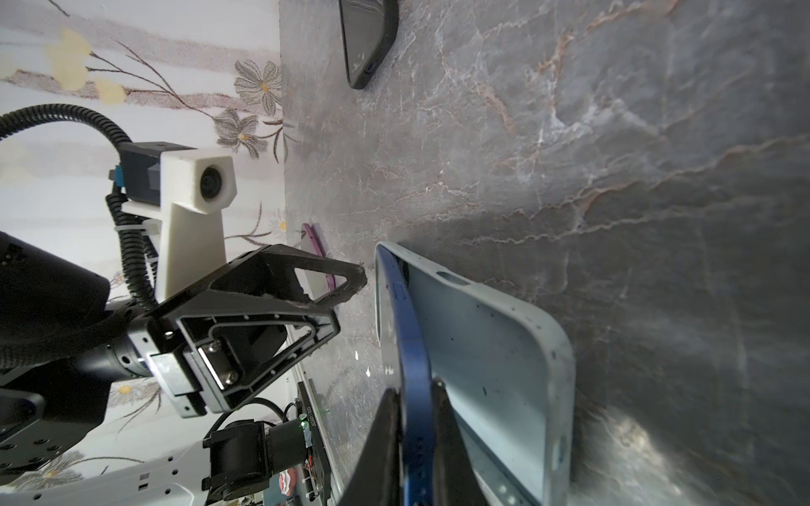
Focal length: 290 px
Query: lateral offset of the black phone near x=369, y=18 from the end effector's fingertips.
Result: Left: 2.8 centimeters.
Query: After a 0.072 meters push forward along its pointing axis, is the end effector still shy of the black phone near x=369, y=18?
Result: Yes.
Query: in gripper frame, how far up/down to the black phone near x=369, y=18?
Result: Up: 12.8 centimeters.
